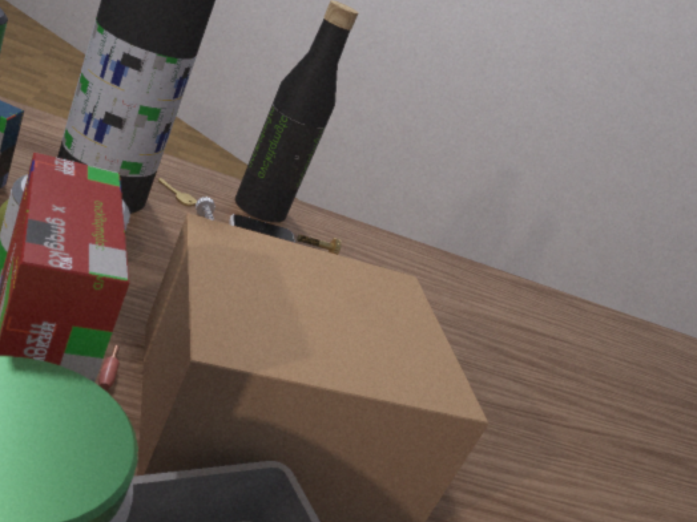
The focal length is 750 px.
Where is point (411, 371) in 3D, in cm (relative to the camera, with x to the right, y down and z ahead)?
(3.9, 6.8, 46.4)

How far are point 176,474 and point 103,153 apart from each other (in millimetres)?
348

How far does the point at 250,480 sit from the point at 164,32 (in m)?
0.37

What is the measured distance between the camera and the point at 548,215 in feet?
8.78

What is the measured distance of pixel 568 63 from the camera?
2535 mm

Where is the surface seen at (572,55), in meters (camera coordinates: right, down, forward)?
(0.757, -0.696, 2.524)

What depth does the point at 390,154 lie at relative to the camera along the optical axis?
2.93 metres

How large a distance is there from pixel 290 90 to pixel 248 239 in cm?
26.3

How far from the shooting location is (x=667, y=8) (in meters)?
2.36

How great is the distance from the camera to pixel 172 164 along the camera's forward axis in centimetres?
81.8

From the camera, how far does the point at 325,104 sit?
0.74 metres

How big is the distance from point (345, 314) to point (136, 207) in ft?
0.96

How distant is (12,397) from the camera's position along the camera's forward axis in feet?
0.83

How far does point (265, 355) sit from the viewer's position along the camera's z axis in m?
0.41

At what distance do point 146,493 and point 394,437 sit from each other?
0.14 m

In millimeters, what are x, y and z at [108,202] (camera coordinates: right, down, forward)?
(-107, -26, 333)

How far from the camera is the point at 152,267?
628 mm

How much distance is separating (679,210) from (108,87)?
7.387ft
